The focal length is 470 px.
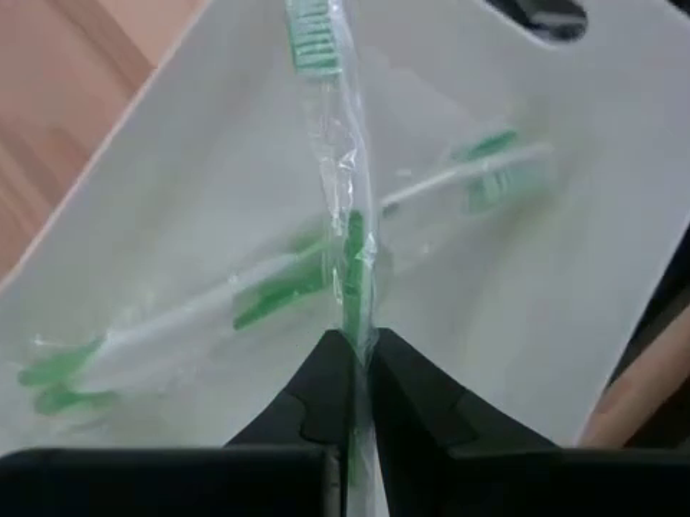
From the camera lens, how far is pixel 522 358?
186mm

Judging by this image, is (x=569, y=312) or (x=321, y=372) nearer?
(x=321, y=372)

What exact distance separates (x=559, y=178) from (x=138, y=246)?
166 mm

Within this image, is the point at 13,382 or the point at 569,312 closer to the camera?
the point at 13,382

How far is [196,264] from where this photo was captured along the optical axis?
0.559ft

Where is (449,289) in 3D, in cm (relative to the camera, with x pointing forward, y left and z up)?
(18.5, -4.1, -1.2)

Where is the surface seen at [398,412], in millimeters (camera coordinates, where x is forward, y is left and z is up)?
(77, -9, -25)

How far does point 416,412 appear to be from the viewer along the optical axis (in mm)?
68

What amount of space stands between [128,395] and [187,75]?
12.2 centimetres

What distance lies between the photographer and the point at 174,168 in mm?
172

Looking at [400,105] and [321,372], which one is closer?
[321,372]

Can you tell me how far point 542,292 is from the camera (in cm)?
18.9

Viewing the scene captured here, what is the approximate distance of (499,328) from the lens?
0.616 ft

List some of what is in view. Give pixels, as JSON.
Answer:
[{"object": "clear wrapper", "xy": [341, 185]}]

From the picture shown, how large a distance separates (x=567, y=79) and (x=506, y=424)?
0.166 meters

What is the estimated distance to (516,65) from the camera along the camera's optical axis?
0.609 feet

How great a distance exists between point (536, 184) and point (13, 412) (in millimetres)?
214

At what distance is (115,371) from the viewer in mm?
163
